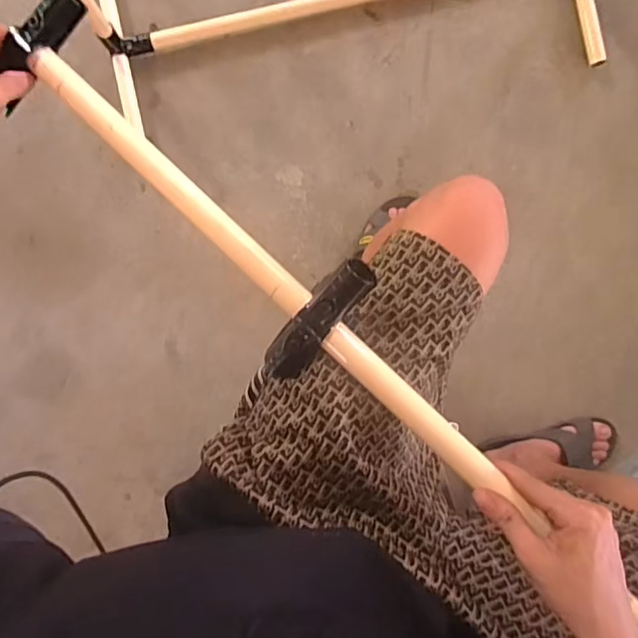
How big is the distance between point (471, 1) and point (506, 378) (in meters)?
0.69

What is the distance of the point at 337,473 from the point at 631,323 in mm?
742

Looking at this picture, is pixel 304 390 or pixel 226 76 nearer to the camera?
pixel 304 390

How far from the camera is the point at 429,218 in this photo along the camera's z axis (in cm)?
50.2

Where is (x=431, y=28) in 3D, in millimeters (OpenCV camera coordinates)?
(205, -526, 966)

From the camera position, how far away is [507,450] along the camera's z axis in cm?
89.9

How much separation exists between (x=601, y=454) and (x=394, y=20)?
856 millimetres

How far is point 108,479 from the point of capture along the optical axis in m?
1.00

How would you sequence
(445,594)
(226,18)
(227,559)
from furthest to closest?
(226,18) > (445,594) > (227,559)

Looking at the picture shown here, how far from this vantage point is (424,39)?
3.171 feet

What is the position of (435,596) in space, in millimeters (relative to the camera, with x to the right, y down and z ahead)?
(97, 231, 443)

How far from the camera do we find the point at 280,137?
0.97 meters

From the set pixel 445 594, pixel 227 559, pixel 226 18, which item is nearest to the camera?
pixel 227 559

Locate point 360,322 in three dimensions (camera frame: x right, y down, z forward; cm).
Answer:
(3.7, 0.3, 47.7)

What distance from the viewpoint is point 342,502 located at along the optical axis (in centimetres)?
48.1

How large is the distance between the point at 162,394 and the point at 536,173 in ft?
2.59

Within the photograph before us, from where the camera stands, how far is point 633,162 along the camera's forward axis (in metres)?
0.93

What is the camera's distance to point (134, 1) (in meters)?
0.98

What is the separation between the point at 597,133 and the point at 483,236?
24.41 inches

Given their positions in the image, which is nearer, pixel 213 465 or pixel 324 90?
pixel 213 465

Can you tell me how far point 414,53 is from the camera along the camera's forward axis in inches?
38.16

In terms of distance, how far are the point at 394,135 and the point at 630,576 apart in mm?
764
